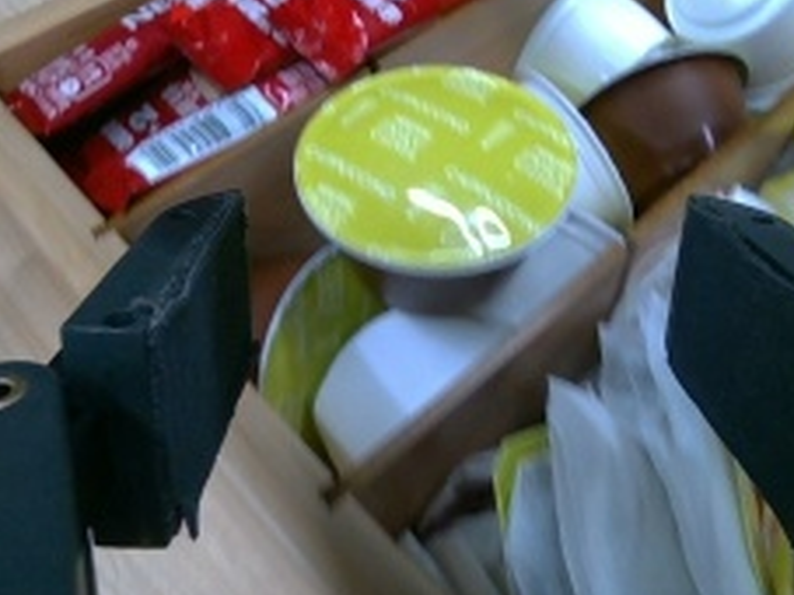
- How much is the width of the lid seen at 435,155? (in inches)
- 2.0 in wide.
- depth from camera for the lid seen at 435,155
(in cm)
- I'd estimate 14.3 cm.
